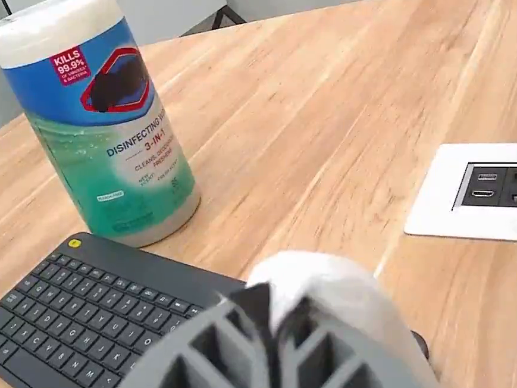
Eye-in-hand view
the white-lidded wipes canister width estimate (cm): 10.2
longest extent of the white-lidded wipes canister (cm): 21.5
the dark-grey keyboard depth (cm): 40.3
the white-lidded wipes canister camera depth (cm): 42.4
